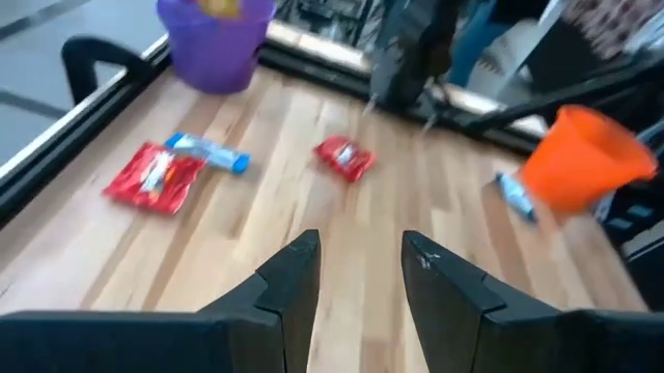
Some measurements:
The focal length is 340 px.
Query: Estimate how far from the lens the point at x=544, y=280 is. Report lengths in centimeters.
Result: 42.9 centimeters
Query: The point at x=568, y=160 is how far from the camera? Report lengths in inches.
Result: 19.6 inches
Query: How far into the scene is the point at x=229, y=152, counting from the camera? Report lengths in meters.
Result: 0.389 meters
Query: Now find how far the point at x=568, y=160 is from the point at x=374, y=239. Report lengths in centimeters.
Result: 33.9 centimeters
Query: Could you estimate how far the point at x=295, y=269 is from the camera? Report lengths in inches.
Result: 3.0 inches
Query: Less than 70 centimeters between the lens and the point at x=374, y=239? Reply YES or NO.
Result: YES
